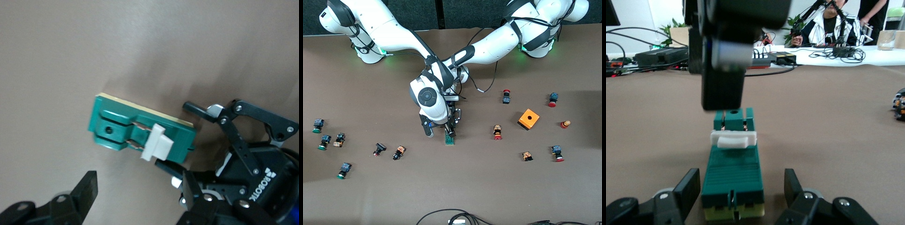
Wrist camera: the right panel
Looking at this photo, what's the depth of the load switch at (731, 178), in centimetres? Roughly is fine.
13 centimetres

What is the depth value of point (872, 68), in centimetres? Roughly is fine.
57 centimetres

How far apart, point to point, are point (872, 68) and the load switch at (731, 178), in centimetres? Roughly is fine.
61 centimetres

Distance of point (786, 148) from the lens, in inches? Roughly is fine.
8 inches

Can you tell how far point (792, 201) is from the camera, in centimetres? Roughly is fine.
12 centimetres

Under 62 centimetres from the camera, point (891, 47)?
No

